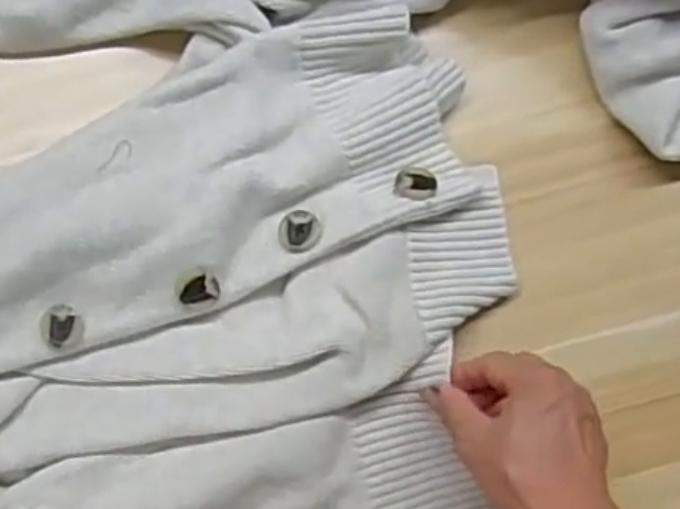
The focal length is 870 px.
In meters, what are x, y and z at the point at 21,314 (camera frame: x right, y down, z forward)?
(-0.194, 0.037, 0.510)

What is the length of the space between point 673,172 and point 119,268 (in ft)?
1.206

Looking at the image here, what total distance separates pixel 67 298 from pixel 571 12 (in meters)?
0.381

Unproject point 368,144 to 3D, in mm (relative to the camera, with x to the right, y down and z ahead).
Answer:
(15, -69, 568)

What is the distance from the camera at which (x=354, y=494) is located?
0.540m

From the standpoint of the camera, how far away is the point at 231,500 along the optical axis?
516 millimetres

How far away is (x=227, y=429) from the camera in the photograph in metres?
0.524

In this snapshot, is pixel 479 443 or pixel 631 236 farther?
pixel 631 236

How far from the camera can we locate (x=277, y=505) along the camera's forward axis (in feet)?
1.713

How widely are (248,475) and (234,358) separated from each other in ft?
0.234

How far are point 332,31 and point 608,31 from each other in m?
0.173

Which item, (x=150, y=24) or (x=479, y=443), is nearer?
(x=479, y=443)

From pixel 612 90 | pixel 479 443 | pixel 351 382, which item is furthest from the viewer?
pixel 612 90

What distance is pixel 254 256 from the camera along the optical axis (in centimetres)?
54.0

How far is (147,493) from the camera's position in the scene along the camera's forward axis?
19.93 inches

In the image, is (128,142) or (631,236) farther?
(631,236)

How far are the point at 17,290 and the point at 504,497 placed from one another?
0.988 feet

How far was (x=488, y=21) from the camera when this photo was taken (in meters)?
0.619

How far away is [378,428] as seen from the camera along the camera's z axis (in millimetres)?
541

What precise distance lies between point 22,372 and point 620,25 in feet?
1.422

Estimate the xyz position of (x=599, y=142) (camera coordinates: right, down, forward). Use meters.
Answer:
(0.168, -0.072, 0.615)

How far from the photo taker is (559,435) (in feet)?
1.525

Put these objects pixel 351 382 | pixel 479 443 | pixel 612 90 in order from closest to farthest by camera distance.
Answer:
pixel 479 443
pixel 351 382
pixel 612 90
